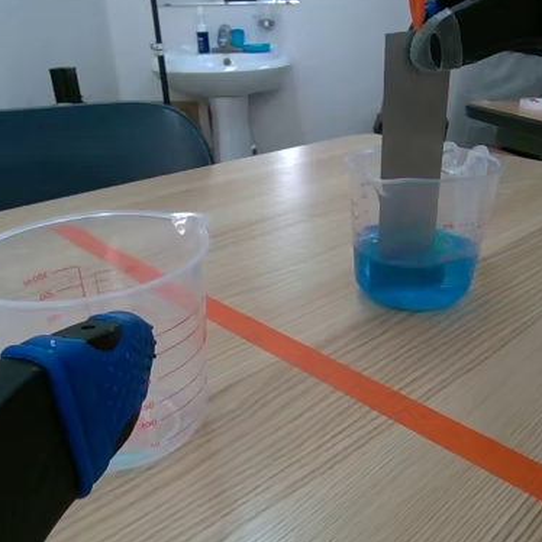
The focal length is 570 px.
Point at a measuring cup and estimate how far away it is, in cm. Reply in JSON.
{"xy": [419, 228], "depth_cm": 32.3}
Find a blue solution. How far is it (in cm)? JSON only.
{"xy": [432, 280], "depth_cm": 34.5}
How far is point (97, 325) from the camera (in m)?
0.104
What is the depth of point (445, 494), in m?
0.224
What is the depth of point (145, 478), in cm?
23.3
